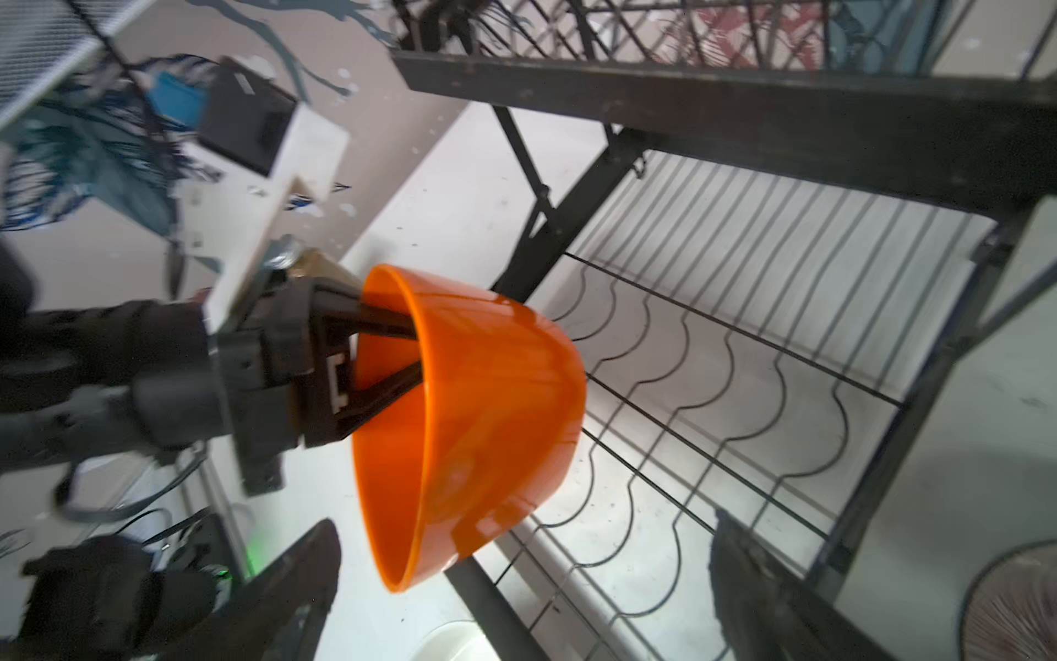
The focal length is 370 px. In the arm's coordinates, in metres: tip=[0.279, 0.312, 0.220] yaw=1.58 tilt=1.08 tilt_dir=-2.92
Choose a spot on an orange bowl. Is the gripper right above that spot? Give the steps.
Orange bowl: pixel (486, 399)
Where the gripper would land: (627, 563)
Gap right in the image ≈ -0.013 m
Gap up in the image ≈ 0.036 m
Image right, in the arm's axes = (cos(yaw), sin(yaw)) = (cos(1.58), sin(1.58)) = (-0.009, 1.000)
Image up, in the arm's axes = (-sin(yaw), cos(yaw)) = (-1.000, -0.009)
Move = gap right · image right + gap up · image up = -0.013 · (-0.009, 1.000) + 0.036 · (-1.000, -0.009) = (-0.036, -0.013) m
Target = tip + move = (0.279, 0.312) + (-0.036, -0.013) = (0.243, 0.299) m
Distance to move = √((-0.036)² + (-0.013)²) = 0.038 m
Lined up (within 0.02 m)? 0.038 ≥ 0.02, so no
